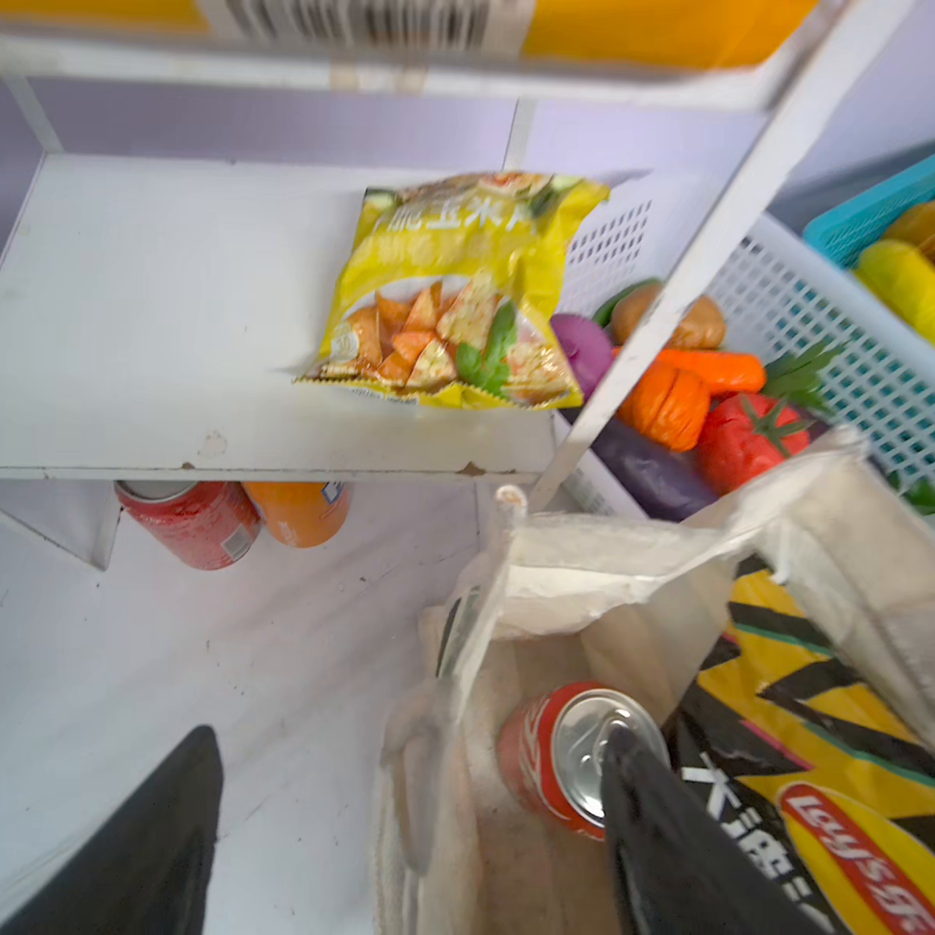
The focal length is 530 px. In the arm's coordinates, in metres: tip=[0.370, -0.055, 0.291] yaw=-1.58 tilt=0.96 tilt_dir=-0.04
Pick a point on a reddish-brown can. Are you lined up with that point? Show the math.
Reddish-brown can: pixel (199, 517)
Spot straight below the gripper: (391, 766)
Gap right in the image ≈ -0.112 m
Gap up in the image ≈ 0.118 m
Image right, in the arm's axes = (cos(yaw), sin(yaw)) = (cos(-1.58), sin(-1.58)) = (-0.009, -1.000)
Image up, in the arm's axes = (-sin(yaw), cos(yaw)) = (1.000, -0.009)
Move = gap right · image right + gap up · image up = -0.112 · (-0.009, -1.000) + 0.118 · (1.000, -0.009) = (0.119, 0.111) m
Target = tip + move = (0.370, -0.055) + (0.119, 0.111) = (0.489, 0.056) m
Length of the move = √(0.119² + 0.111²) = 0.163 m
Lined up (within 0.02 m)? 0.163 ≥ 0.02, so no
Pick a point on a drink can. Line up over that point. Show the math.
Drink can: pixel (552, 742)
Spot straight below the gripper: (391, 766)
Gap right in the image ≈ 0.074 m
Gap up in the image ≈ 0.009 m
Image right, in the arm's axes = (cos(yaw), sin(yaw)) = (cos(-1.58), sin(-1.58)) = (-0.009, -1.000)
Image up, in the arm's axes = (-sin(yaw), cos(yaw)) = (1.000, -0.009)
Move = gap right · image right + gap up · image up = 0.074 · (-0.009, -1.000) + 0.009 · (1.000, -0.009) = (0.008, -0.074) m
Target = tip + move = (0.370, -0.055) + (0.008, -0.074) = (0.378, -0.129) m
Length of the move = √(0.008² + (-0.074)²) = 0.074 m
Lined up already (within 0.02 m)? 0.074 ≥ 0.02, so no
